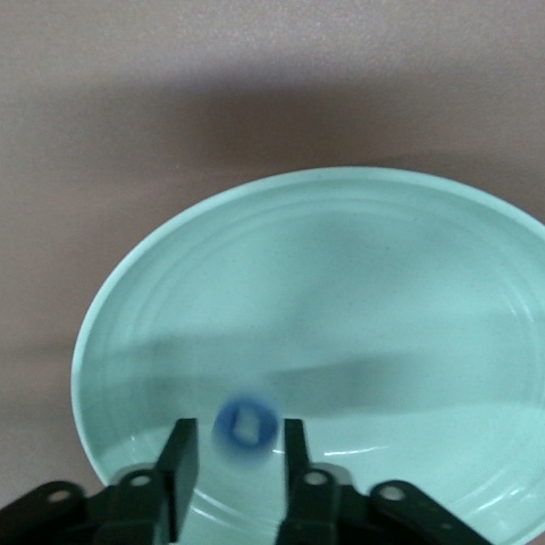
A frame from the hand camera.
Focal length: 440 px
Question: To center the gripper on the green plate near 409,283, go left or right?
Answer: right

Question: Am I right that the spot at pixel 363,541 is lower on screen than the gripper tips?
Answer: yes

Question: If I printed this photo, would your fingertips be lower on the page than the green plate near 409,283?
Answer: yes

